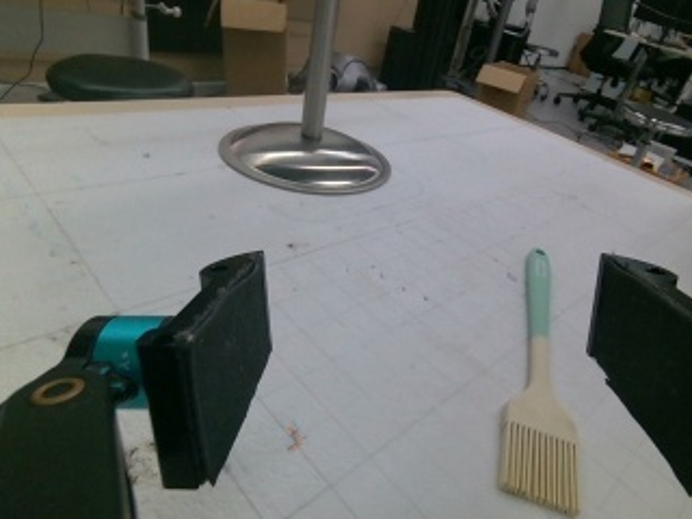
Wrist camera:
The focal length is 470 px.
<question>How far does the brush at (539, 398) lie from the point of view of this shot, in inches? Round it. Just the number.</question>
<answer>9</answer>
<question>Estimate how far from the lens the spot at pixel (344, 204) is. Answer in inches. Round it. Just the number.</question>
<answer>14</answer>
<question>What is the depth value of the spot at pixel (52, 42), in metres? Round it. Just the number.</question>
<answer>1.72</answer>
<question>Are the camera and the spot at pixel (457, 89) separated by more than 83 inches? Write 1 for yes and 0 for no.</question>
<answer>1</answer>
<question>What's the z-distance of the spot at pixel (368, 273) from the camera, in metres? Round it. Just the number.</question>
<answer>0.29</answer>
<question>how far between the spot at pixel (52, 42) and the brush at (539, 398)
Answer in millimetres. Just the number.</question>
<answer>2044</answer>
